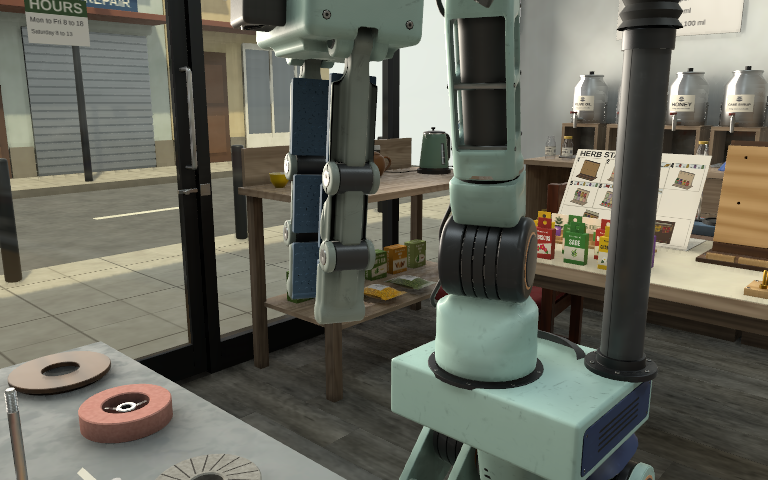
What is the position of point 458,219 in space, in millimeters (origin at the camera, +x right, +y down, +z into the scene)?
(90, -25, 764)

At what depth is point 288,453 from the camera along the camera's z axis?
30.36 inches

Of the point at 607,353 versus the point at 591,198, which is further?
the point at 591,198

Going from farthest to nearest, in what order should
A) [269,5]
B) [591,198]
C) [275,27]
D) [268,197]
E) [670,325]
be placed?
[670,325] > [268,197] > [591,198] > [275,27] > [269,5]

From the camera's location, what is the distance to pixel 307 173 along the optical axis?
37.0 cm

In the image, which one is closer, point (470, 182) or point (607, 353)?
point (470, 182)

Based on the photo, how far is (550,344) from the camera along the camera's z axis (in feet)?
2.929

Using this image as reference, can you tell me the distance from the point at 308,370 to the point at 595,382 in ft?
7.494

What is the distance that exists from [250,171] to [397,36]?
2610 millimetres

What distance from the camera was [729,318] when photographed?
1424 millimetres

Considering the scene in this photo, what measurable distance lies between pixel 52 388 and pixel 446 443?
603mm

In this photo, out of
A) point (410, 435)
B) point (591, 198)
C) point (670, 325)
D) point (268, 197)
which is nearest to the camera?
point (591, 198)

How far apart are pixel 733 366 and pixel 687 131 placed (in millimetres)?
1480

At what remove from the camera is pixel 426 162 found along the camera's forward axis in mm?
3293

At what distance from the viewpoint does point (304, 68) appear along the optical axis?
1.187 feet

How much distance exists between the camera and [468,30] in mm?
657

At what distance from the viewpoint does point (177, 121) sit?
2.610 m

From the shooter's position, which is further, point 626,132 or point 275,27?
point 626,132

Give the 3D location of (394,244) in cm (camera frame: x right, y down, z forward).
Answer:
(6.2, 2.7, 372.3)

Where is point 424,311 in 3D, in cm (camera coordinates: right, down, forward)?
(24.2, 42.7, 375.6)

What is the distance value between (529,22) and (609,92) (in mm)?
766

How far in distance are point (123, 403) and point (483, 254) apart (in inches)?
20.62

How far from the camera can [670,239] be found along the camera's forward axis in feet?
6.063
